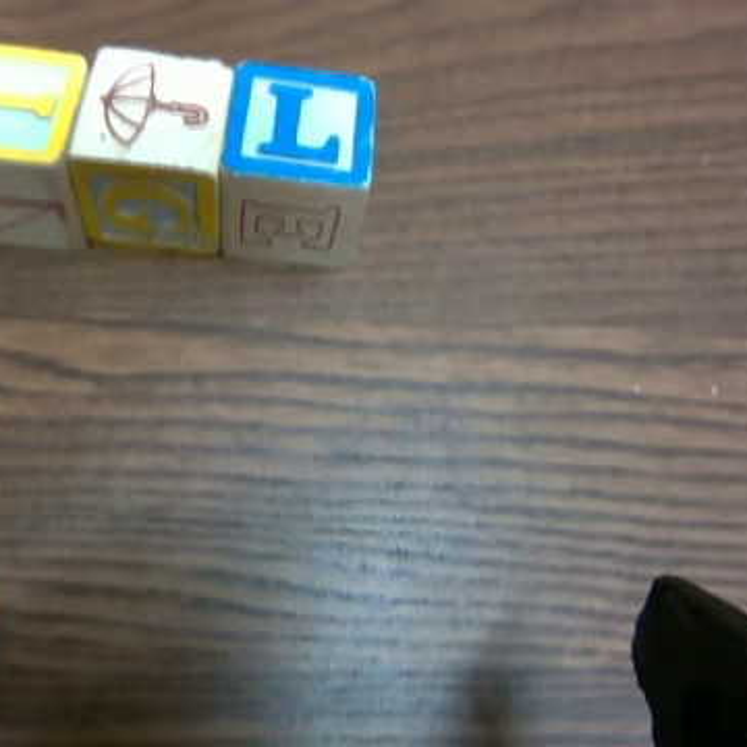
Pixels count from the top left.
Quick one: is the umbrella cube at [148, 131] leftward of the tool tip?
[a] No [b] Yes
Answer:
[b] Yes
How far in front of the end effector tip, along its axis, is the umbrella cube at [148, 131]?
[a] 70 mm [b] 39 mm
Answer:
[a] 70 mm
